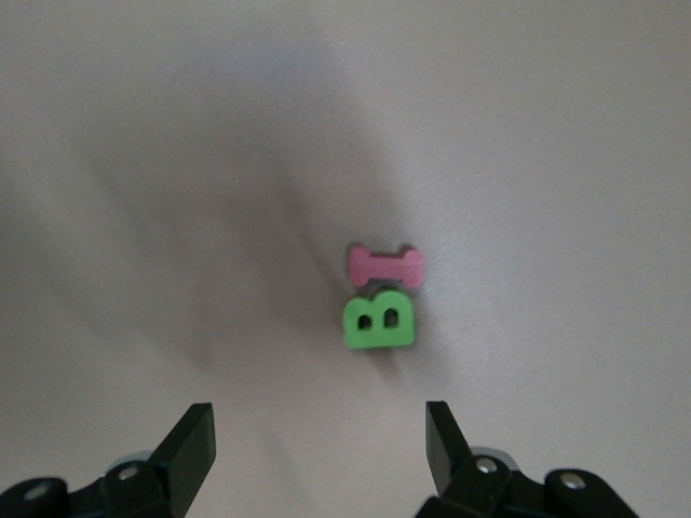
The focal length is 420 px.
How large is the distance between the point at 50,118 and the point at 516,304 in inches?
8.75

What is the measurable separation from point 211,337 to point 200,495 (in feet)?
0.261

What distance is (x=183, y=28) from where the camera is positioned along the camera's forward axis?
0.176 meters

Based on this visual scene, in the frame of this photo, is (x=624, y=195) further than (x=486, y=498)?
Yes

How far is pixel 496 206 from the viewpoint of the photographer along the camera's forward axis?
0.185 metres

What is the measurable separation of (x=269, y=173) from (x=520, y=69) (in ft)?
0.386

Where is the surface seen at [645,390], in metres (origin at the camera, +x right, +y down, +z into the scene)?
(0.140, 0.061, 0.195)

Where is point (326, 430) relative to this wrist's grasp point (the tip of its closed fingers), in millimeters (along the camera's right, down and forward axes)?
(1, 20, 32)

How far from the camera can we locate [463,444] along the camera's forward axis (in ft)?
0.395

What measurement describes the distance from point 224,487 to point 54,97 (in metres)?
0.193

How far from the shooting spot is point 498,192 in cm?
18.5

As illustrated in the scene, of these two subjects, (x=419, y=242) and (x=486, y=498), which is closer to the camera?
(x=486, y=498)

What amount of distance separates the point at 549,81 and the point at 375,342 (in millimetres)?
136

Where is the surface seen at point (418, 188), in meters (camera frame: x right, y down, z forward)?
(0.031, -0.032, 0.184)

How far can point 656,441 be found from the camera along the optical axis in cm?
19.8

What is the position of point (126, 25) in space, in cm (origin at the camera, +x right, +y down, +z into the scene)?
(-9.4, -10.0, 17.5)

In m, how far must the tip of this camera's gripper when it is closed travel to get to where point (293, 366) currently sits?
0.034

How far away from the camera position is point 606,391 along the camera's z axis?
0.639ft

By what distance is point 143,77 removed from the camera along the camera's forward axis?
17.8 centimetres

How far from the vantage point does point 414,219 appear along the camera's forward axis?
18.6cm

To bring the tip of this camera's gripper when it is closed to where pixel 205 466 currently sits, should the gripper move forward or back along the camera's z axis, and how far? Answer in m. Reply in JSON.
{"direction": "back", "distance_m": 0.022}

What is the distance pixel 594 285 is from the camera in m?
0.189

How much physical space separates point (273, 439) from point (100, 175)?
5.65 inches

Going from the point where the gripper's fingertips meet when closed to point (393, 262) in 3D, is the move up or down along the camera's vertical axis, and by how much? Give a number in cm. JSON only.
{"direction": "up", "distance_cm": 5.9}
